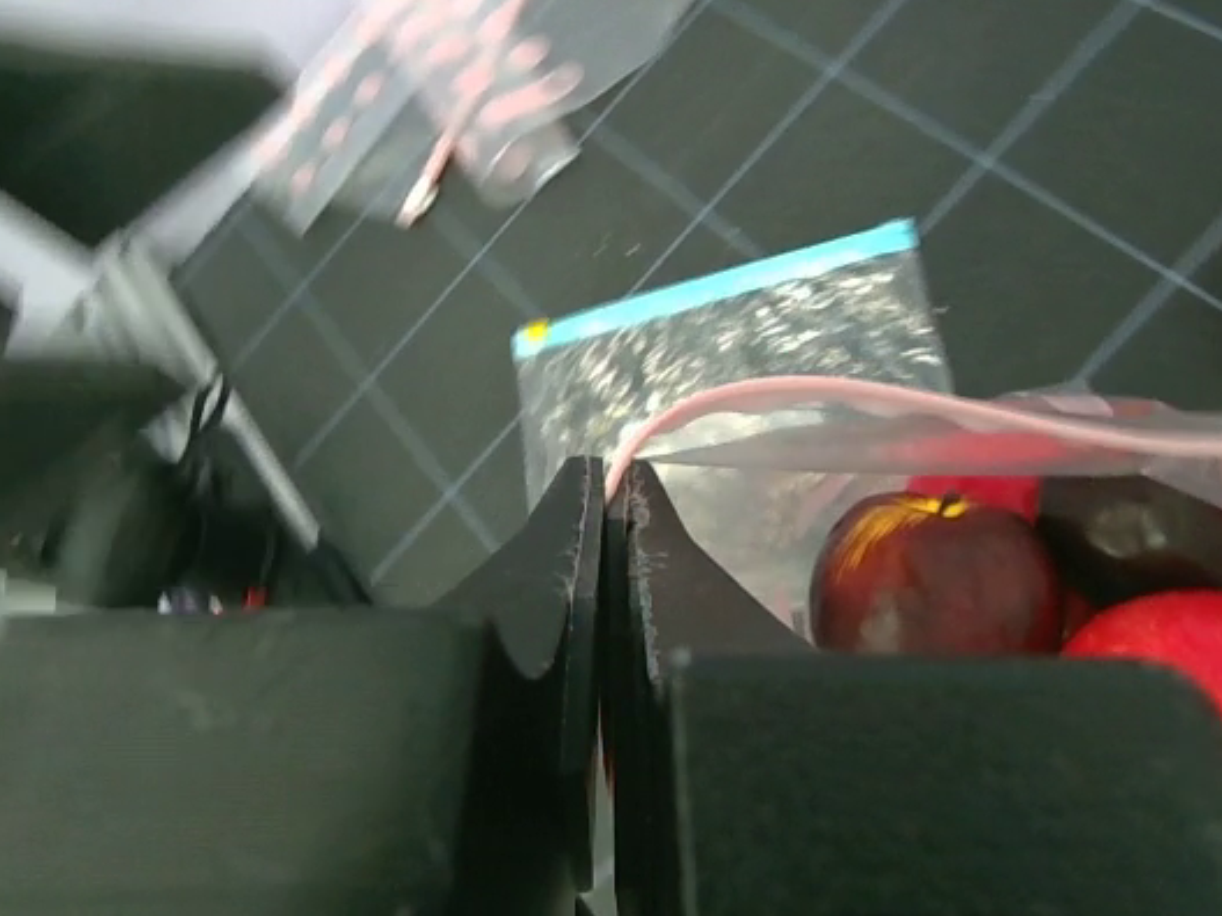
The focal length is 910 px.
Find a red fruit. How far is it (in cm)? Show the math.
Position in the image: (924, 573)
Edges: (815, 575), (1053, 575)
Size in the image = 1053 - 815 = 238 px
Real size ≈ 8.0 cm
Depth = focal length · real size / size in the image = 910 · 8.0 / 238 = 30.6 cm
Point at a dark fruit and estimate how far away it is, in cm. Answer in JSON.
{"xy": [1123, 536], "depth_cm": 30.5}
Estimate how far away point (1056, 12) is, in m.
0.459
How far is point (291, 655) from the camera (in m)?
0.033
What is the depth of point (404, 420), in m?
0.561
